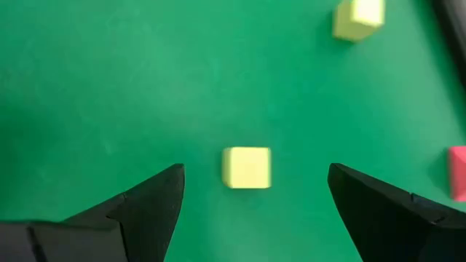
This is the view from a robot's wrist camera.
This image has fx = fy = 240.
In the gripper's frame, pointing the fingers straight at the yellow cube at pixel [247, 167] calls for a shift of 0.2 centimeters to the left and 2.6 centimeters down.
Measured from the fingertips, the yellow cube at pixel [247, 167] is 5.7 centimeters away.
